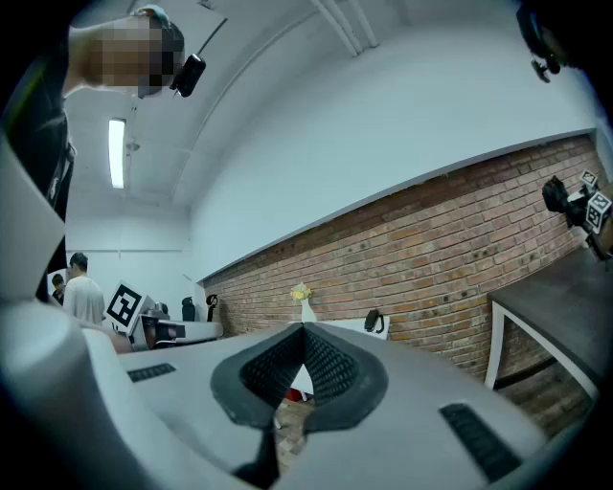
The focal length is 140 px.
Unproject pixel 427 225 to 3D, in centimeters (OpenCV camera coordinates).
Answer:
(63.7, -11.8, 63.3)

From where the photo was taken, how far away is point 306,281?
1064 mm

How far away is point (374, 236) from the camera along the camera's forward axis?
80.1 cm

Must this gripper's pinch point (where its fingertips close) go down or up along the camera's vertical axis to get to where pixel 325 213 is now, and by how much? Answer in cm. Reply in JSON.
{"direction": "up", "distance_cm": 25.1}

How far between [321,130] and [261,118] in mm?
953

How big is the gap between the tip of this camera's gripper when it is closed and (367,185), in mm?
768

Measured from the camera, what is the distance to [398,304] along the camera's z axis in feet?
2.318

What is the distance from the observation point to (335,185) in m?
0.794

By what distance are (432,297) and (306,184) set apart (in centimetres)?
100.7

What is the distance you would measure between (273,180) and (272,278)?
0.852m

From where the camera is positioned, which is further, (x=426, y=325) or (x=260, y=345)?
(x=426, y=325)

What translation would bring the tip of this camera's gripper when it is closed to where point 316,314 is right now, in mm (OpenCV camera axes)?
(75, 441, 904)

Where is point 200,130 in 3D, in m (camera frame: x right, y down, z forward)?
(-1.312, -1.442, 1.246)

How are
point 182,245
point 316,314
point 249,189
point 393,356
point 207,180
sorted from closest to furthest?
point 393,356
point 316,314
point 249,189
point 207,180
point 182,245

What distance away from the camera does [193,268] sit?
7.753 feet

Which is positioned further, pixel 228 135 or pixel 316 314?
pixel 228 135

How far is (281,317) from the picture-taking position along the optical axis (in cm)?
121.4

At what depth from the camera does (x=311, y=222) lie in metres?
0.885

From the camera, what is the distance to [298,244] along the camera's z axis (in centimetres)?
111.3

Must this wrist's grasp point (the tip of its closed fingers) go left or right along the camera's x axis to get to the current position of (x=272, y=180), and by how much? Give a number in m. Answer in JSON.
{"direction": "left", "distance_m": 0.275}

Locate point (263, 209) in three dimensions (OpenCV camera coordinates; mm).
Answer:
(-359, -318, 1148)

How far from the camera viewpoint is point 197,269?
220.2cm

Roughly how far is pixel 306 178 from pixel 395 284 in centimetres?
85.1

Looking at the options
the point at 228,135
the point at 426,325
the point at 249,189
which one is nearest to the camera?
the point at 426,325

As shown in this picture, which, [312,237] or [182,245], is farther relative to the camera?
[182,245]

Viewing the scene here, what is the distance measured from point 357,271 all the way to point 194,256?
110.41 inches

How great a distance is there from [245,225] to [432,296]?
4.926 feet
